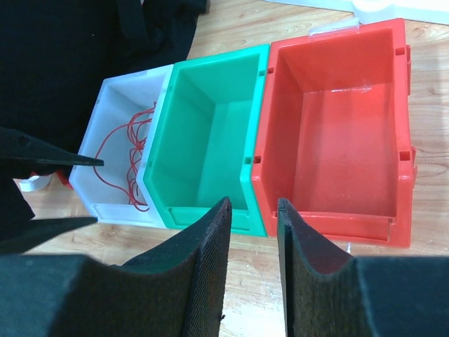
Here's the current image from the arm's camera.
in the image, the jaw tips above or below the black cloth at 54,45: Below.
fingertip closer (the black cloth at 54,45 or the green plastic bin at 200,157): The green plastic bin.
